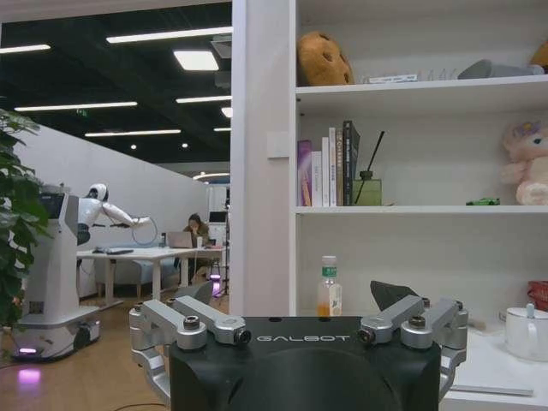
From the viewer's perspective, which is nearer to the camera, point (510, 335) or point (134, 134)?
point (510, 335)

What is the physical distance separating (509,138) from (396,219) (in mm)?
428

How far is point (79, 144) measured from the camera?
4.335 metres

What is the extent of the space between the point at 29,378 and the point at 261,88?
241.6 centimetres

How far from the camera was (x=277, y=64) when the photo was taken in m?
1.227

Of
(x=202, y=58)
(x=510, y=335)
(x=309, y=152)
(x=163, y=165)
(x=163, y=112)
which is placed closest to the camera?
(x=510, y=335)

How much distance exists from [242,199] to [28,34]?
5.108m

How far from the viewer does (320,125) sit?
1185 mm

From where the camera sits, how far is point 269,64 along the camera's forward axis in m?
1.233

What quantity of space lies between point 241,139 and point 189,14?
13.493ft

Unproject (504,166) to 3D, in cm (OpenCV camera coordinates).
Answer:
(69.7, -13.1, 101.0)

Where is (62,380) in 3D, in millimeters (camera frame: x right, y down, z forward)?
(-1379, 1110, 2171)

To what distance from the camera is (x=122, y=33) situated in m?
4.598

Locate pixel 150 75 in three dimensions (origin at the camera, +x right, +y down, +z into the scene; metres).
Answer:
(-2.184, -2.357, 5.889)

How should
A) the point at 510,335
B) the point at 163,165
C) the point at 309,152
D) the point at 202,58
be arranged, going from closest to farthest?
the point at 510,335 < the point at 309,152 < the point at 202,58 < the point at 163,165

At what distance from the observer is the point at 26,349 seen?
8.020 ft

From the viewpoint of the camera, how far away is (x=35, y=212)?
208.8 centimetres

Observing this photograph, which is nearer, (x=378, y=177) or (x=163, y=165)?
(x=378, y=177)

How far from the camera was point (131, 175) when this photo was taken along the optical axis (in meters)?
5.277

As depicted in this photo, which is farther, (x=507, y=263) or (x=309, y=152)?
(x=507, y=263)

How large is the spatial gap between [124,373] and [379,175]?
85.28 inches

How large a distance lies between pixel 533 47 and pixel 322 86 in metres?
0.732

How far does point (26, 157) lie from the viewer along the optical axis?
362.9cm
